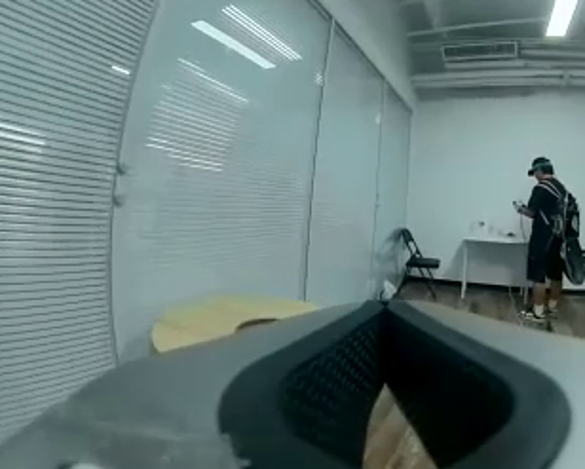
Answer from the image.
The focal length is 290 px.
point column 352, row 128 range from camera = 2.17 m.
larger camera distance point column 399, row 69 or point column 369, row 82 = Point column 399, row 69.
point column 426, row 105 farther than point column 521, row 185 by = 0.54 m.
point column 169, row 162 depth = 1.11 m.
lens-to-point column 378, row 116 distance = 2.57 m.
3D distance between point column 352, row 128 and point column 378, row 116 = 0.61 m.
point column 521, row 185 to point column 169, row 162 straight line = 3.69 m.
